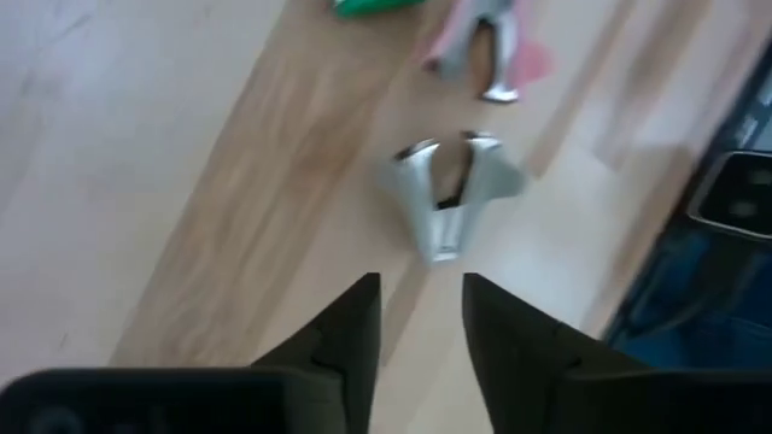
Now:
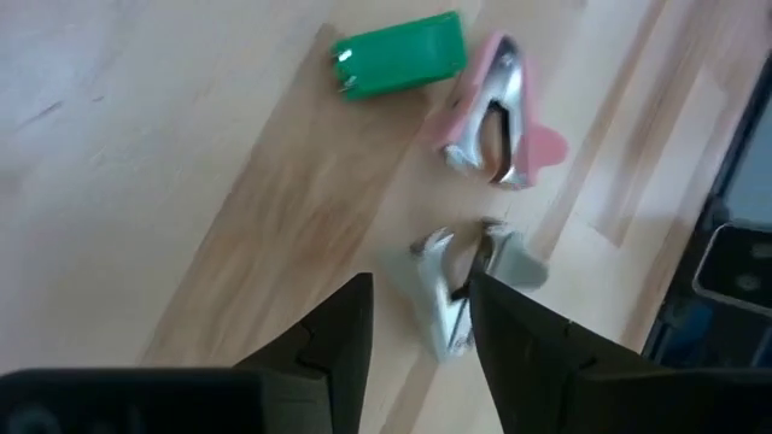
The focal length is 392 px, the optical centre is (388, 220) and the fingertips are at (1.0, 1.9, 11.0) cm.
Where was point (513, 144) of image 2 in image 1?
[499, 59]
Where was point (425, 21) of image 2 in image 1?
out of view
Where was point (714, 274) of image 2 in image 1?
[713, 203]
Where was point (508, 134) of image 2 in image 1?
[495, 49]
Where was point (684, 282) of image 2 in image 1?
[684, 211]
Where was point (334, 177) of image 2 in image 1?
[330, 92]
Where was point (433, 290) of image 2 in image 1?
[420, 198]
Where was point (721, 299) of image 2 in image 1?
[718, 226]
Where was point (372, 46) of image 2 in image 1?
out of view
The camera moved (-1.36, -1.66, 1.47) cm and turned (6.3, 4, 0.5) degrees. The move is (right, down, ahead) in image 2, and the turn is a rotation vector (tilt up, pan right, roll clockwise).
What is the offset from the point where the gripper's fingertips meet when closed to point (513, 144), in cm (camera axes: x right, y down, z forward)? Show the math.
Same point in image 1: (499, 59)
Lens distortion: small
With the camera's turn undone = (499, 59) rotated by (-6.3, -4, -0.5) degrees = (465, 109)
Shift in x = 465 - 513 = -48 px
Pixels from centre = 465 - 388 = 77 px
Depth = (focal length * move right - pixels from centre * move ahead) / shift = (392 * (-1.36) - 77 * 1.47) / (-48) = (-533.12 - 113.19) / (-48) = -646.31 / (-48) = 13.5 cm
Right of the camera = (x - centre x) * depth / focal length = (513 - 388) * 13.5 / 392 = 4.3 cm
Down from the camera = (y - centre y) * depth / focal length = (144 - 220) * 13.5 / 392 = -2.6 cm
From the fingertips = (right, down, depth) - fingertips = (4.3, -2.6, 13.5) - (1.0, 1.9, 11.0) = (3.3, -4.5, 2.5) cm
If I closed now, would that point be between the fingertips? no
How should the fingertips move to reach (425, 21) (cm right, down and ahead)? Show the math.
Same point in image 1: out of view, so can't triangulate
Estimated depth ~ 11.2 cm
Right of the camera = (x - centre x) * depth / focal length = (425 - 388) * 11.2 / 392 = 1.1 cm
Down from the camera = (y - centre y) * depth / focal length = (21 - 220) * 11.2 / 392 = -5.7 cm
From the fingertips = (right, down, depth) - fingertips = (1.1, -5.7, 11.2) - (1.0, 1.9, 11.0) = (0.1, -7.6, 0.2) cm
If I closed now, would that point be between the fingertips? no
